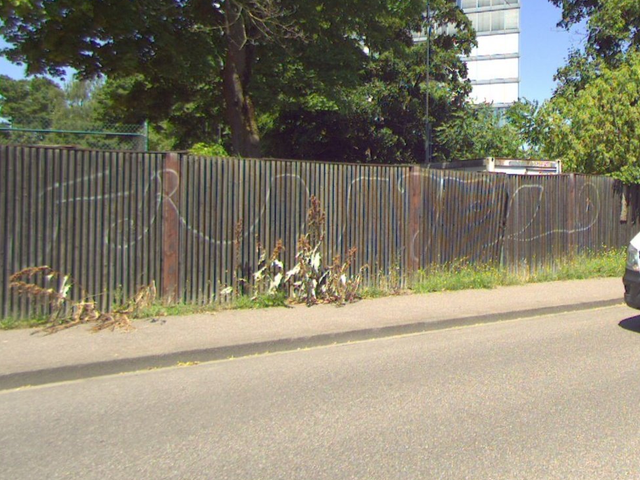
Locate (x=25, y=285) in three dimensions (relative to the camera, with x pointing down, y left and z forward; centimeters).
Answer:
(47, 328, 817)

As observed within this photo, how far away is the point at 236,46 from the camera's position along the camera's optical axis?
18534 millimetres

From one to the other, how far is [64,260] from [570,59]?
836 inches

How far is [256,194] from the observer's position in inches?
388

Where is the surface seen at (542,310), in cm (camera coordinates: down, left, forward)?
(100, -322, 912)

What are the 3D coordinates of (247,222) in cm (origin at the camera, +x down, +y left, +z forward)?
(-25, 101, 982)

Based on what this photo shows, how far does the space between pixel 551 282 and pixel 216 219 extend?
5796 millimetres

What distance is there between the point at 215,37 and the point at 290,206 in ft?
30.9

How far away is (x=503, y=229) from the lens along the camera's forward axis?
12011 mm

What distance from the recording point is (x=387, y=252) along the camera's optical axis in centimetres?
1083

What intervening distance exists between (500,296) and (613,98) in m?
10.9

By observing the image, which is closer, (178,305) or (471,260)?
(178,305)

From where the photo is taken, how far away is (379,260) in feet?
35.6

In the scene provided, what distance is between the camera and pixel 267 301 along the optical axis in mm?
9518

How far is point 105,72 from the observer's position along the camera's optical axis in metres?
16.8

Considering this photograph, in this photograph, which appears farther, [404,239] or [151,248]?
[404,239]

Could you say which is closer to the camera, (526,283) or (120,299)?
(120,299)

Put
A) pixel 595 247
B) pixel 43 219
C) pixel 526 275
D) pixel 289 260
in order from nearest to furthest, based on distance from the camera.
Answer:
1. pixel 43 219
2. pixel 289 260
3. pixel 526 275
4. pixel 595 247

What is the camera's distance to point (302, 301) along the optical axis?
9.59 meters

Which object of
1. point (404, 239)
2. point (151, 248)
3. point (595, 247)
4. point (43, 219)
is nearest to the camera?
point (43, 219)

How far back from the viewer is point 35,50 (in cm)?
1603

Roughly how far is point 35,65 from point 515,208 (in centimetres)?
1183

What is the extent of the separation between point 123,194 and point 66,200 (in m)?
0.66
